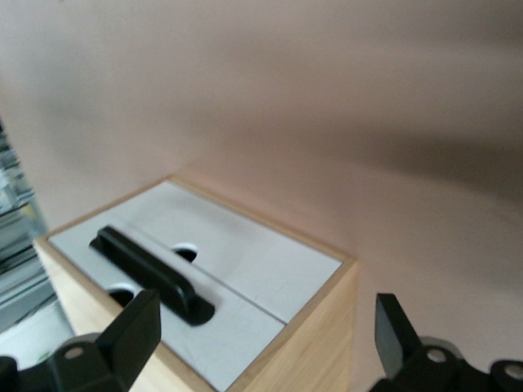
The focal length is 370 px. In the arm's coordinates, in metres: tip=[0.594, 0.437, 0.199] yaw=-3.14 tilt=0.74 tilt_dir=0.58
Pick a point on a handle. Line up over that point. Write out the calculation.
Handle: at (146, 269)
Where the gripper would land: (426, 145)
Gap right in the picture: about -0.207 m
Gap up in the picture: about -0.136 m
Picture right, in the arm's axes = (cos(yaw), sin(yaw)) = (cos(-3.14), sin(-3.14)) = (-1.000, -0.002)
Picture up, in the arm's axes = (-sin(yaw), cos(yaw)) = (0.002, -1.000)
Move = gap right * picture right + gap up * picture up = -0.207 * (-1.000, -0.002) + (-0.136) * (0.002, -1.000) = (0.207, 0.136) m
Goal = tip + move = (0.594, 0.437) + (0.207, 0.136) = (0.801, 0.573) m
Length of the move = sqrt(0.207^2 + 0.136^2) = 0.248 m
Already lined up (within 0.02 m)? 0.248 >= 0.02, so no
